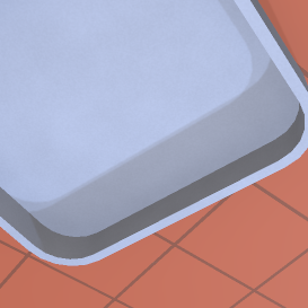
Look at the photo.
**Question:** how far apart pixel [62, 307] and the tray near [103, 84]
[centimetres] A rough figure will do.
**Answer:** ~13 centimetres

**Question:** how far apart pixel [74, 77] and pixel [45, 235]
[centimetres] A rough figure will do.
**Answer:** ~7 centimetres

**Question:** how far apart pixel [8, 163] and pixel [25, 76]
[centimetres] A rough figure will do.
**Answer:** ~4 centimetres

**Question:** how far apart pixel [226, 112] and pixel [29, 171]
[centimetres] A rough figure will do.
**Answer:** ~8 centimetres

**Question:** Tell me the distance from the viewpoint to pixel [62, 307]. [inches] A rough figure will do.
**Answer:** Estimated at 11 inches.

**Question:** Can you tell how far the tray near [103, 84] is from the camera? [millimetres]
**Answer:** It's roughly 194 millimetres from the lens.

